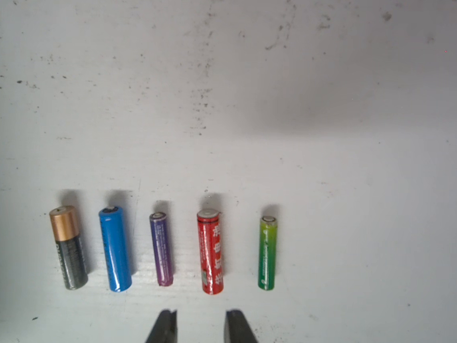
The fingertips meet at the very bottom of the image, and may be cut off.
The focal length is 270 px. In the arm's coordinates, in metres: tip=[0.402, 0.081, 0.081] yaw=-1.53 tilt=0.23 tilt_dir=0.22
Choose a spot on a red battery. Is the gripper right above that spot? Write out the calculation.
Red battery: pixel (208, 217)
Where the gripper would land: (199, 239)
Offset right in the image: about 0.005 m
Offset up in the image: about 0.013 m
Image right, in the arm's axes = (cos(yaw), sin(yaw)) = (cos(-1.53), sin(-1.53)) = (0.041, -0.999)
Image up, in the arm's axes = (-sin(yaw), cos(yaw)) = (0.999, 0.041)
Move = offset right * image right + offset up * image up = 0.005 * (0.041, -0.999) + 0.013 * (0.999, 0.041) = (0.013, -0.004) m
Goal = tip + move = (0.402, 0.081) + (0.013, -0.004) = (0.415, 0.077) m
Length of the move = sqrt(0.013^2 + (-0.004)^2) = 0.014 m
Lined up (within 0.02 m)? 0.014 < 0.02, so yes
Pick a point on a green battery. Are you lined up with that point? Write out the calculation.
Green battery: pixel (266, 274)
Where the gripper would land: (199, 239)
Offset right in the image: about 0.041 m
Offset up in the image: about -0.023 m
Image right, in the arm's axes = (cos(yaw), sin(yaw)) = (cos(-1.53), sin(-1.53)) = (0.041, -0.999)
Image up, in the arm's axes = (-sin(yaw), cos(yaw)) = (0.999, 0.041)
Move = offset right * image right + offset up * image up = 0.041 * (0.041, -0.999) + (-0.023) * (0.999, 0.041) = (-0.021, -0.042) m
Goal = tip + move = (0.402, 0.081) + (-0.021, -0.042) = (0.381, 0.039) m
Length of the move = sqrt((-0.021)^2 + (-0.042)^2) = 0.047 m
Lined up (within 0.02 m)? 0.047 >= 0.02, so no
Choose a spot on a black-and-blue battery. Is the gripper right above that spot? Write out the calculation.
Black-and-blue battery: pixel (112, 219)
Where the gripper would land: (199, 239)
Offset right in the image: about -0.051 m
Offset up in the image: about 0.011 m
Image right, in the arm's axes = (cos(yaw), sin(yaw)) = (cos(-1.53), sin(-1.53)) = (0.041, -0.999)
Image up, in the arm's axes = (-sin(yaw), cos(yaw)) = (0.999, 0.041)
Move = offset right * image right + offset up * image up = -0.051 * (0.041, -0.999) + 0.011 * (0.999, 0.041) = (0.009, 0.051) m
Goal = tip + move = (0.402, 0.081) + (0.009, 0.051) = (0.411, 0.132) m
Length of the move = sqrt(0.009^2 + 0.051^2) = 0.052 m
Lined up (within 0.02 m)? 0.052 >= 0.02, so no
